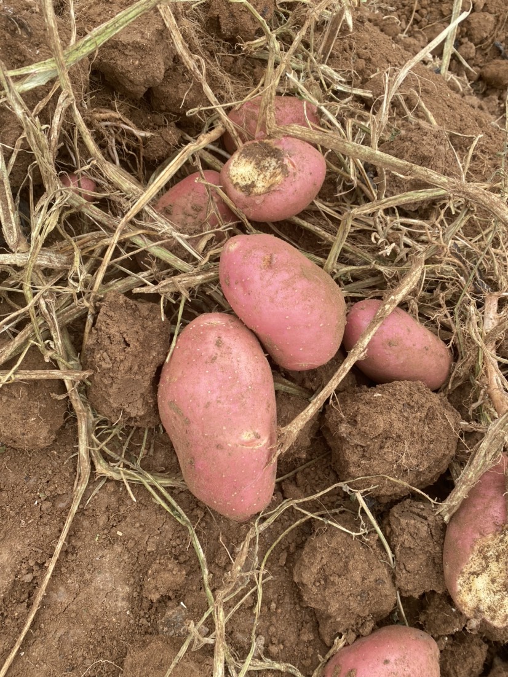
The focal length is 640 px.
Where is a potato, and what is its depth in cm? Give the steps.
Pixel: (221, 414)
Endpoints: (206, 313), (237, 520)
Size in pixels = sqrt((237 - 206)**2 + (520 - 313)**2) = 209 px
True size ~ 12.0 cm
Distance from the camera = focal length * true size / size in pixels = 640 * 12.0 / 209 = 36.7 cm
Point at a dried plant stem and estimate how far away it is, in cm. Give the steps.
Pixel: (351, 358)
Endpoints: (272, 459), (424, 258)
Size in pixels = sqrt((424 - 272)**2 + (459 - 258)**2) = 252 px
True size ~ 15.1 cm
Distance from the camera = focal length * true size / size in pixels = 640 * 15.1 / 252 = 38.3 cm
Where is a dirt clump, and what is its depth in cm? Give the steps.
Pixel: (391, 437)
Endpoints: (328, 442), (456, 431)
Size in pixels = sqrt((456 - 328)**2 + (442 - 431)**2) = 128 px
True size ~ 7.8 cm
Distance from the camera = focal length * true size / size in pixels = 640 * 7.8 / 128 = 39.0 cm
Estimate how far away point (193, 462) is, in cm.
36.8
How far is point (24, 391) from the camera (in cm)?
37.9
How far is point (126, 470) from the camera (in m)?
0.40
